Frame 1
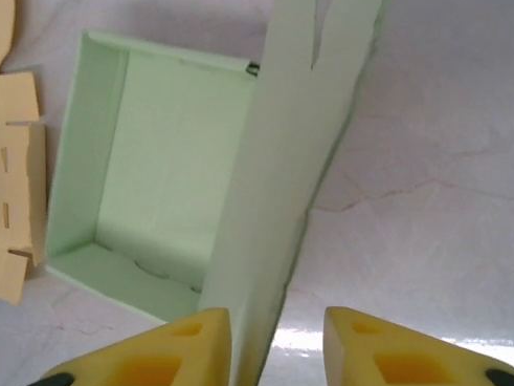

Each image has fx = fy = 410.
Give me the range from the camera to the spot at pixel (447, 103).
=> Judging by eye, the spot at pixel (447, 103) is 7.9 inches from the camera.
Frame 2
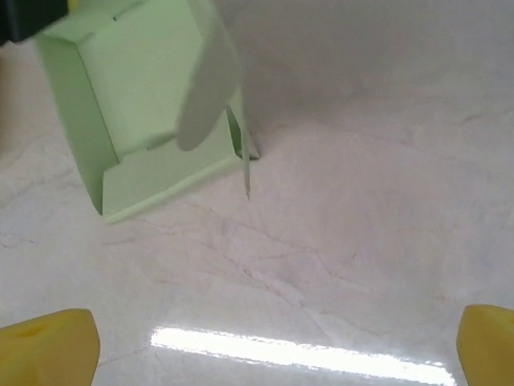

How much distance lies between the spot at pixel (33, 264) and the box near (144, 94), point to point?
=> Between the spot at pixel (33, 264) and the box near (144, 94), the distance is 6.5 inches.
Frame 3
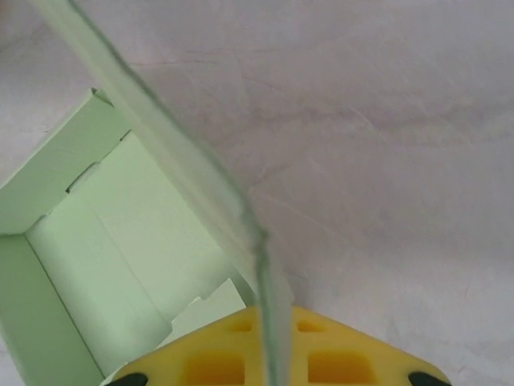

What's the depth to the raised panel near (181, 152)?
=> The raised panel near (181, 152) sits 9.0 inches from the camera.
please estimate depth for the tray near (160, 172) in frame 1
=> The distance between the lens and the tray near (160, 172) in frame 1 is 10.8 inches.
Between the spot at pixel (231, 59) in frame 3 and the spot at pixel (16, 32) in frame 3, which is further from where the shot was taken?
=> Measured from the camera, the farther of the spot at pixel (16, 32) in frame 3 and the spot at pixel (231, 59) in frame 3 is the spot at pixel (16, 32) in frame 3.
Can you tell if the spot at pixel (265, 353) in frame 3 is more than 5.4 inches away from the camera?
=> No
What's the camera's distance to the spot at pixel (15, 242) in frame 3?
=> The z-distance from the camera to the spot at pixel (15, 242) in frame 3 is 9.5 inches.
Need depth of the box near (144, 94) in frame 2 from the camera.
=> The box near (144, 94) in frame 2 sits 11.9 inches from the camera.
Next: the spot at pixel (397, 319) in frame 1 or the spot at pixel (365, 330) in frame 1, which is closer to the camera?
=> When the spot at pixel (397, 319) in frame 1 and the spot at pixel (365, 330) in frame 1 are compared by distance to the camera, the closer is the spot at pixel (365, 330) in frame 1.
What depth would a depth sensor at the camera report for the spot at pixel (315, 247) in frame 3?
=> The camera sees the spot at pixel (315, 247) in frame 3 at a depth of 8.1 inches.
